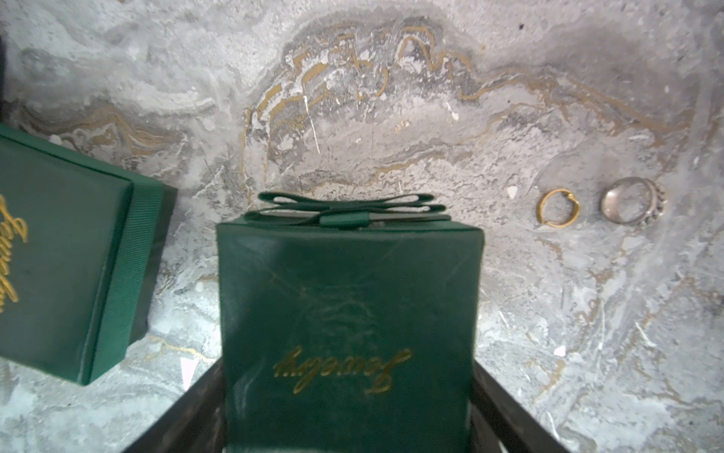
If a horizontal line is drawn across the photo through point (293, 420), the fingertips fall above it.
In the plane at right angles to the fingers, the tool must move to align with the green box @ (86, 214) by 104 millimeters left and 46 millimeters up.
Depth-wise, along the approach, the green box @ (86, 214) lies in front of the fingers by 27 millimeters.
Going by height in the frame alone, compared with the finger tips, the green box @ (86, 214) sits higher.
